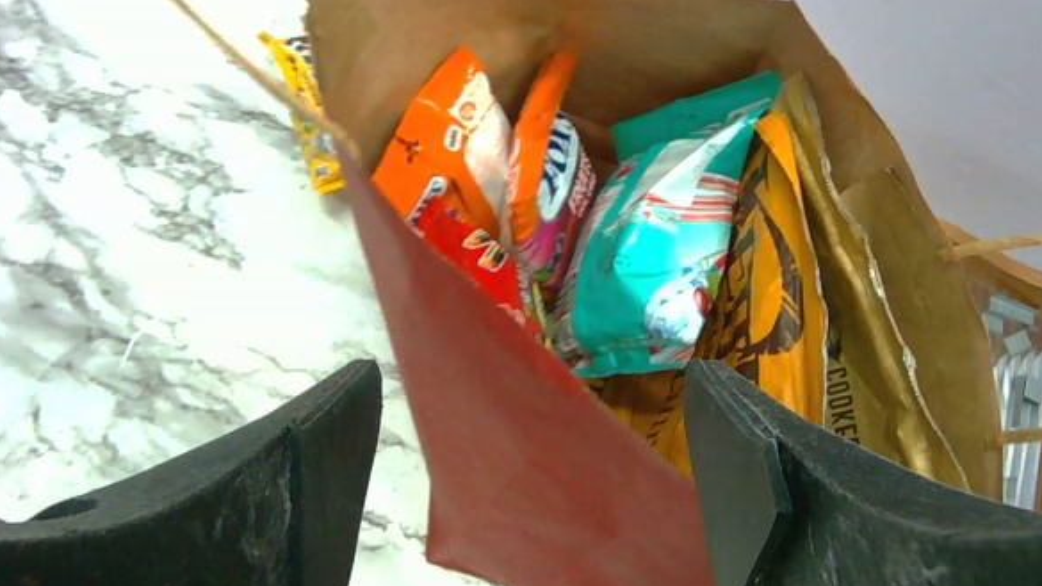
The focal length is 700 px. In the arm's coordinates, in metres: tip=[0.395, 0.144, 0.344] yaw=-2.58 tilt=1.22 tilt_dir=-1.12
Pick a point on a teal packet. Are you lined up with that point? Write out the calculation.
Teal packet: at (651, 259)
Where the gripper would land if lowered vertically: (396, 472)
Gap right in the image ≈ 0.095 m
Gap up in the image ≈ 0.085 m
Image right, in the arm's axes = (cos(yaw), sin(yaw)) = (cos(-2.58), sin(-2.58)) = (-0.846, -0.533)
Image up, in the arm's axes = (-sin(yaw), cos(yaw)) = (0.533, -0.846)
Move = gap right × image right + gap up × image up = 0.095 × (-0.846, -0.533) + 0.085 × (0.533, -0.846) = (-0.035, -0.123) m
Goal = tip + move = (0.395, 0.144) + (-0.035, -0.123) = (0.360, 0.021) m
Length of the move = √((-0.035)² + (-0.123)²) = 0.128 m
Lined up (within 0.02 m)? 0.128 ≥ 0.02, so no
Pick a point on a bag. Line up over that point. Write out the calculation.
Bag: at (554, 504)
Where the gripper would land if lowered vertically: (396, 472)
Gap right in the image ≈ 0.051 m
Gap up in the image ≈ -0.024 m
Image right, in the arm's axes = (cos(yaw), sin(yaw)) = (cos(-2.58), sin(-2.58)) = (-0.846, -0.533)
Image up, in the arm's axes = (-sin(yaw), cos(yaw)) = (0.533, -0.846)
Move = gap right × image right + gap up × image up = 0.051 × (-0.846, -0.533) + (-0.024) × (0.533, -0.846) = (-0.056, -0.007) m
Goal = tip + move = (0.395, 0.144) + (-0.056, -0.007) = (0.339, 0.137) m
Length of the move = √((-0.056)² + (-0.007)²) = 0.056 m
Lined up to begin with (within 0.02 m)? 0.056 ≥ 0.02, so no
